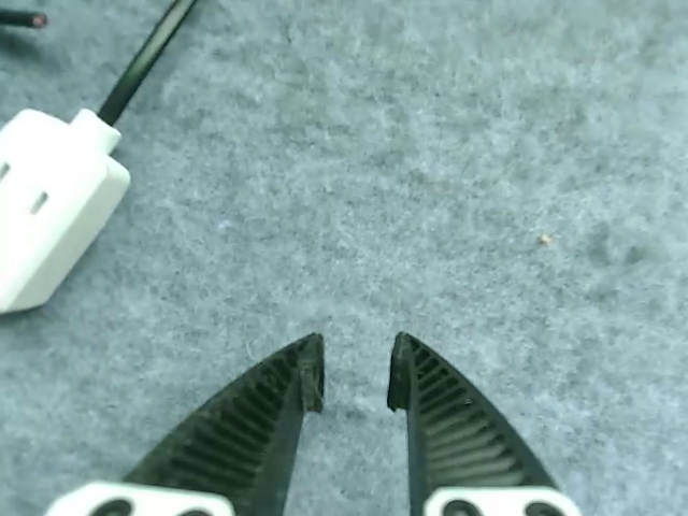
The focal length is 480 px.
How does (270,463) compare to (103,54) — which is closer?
(270,463)

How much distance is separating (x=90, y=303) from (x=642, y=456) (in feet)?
0.57

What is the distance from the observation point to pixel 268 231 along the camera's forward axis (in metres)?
0.14

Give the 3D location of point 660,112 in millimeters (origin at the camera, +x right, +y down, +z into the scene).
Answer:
(96, -46, 154)

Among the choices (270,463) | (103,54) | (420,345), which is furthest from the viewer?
(103,54)

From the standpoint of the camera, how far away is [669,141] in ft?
0.51

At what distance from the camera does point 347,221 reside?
0.15m

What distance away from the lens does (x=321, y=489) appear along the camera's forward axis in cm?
14.6

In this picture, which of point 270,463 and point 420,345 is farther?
point 420,345

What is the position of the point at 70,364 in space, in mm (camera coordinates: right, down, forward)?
(-83, 31, 142)

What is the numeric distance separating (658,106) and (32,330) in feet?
0.66

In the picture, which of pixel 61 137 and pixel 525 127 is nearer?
pixel 61 137

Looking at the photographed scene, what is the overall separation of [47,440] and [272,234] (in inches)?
3.47

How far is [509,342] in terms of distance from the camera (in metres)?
0.15

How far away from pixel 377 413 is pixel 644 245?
98 millimetres

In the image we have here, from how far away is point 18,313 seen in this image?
14.1 cm

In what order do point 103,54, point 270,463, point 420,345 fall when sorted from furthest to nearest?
point 103,54
point 420,345
point 270,463

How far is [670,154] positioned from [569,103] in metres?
0.04

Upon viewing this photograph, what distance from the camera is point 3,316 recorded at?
14.0 cm

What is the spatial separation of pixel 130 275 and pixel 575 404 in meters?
0.14

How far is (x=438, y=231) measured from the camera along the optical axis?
0.487ft

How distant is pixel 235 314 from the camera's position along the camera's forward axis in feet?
0.47

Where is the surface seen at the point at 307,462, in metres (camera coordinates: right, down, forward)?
(-0.015, 0.061, 0.146)
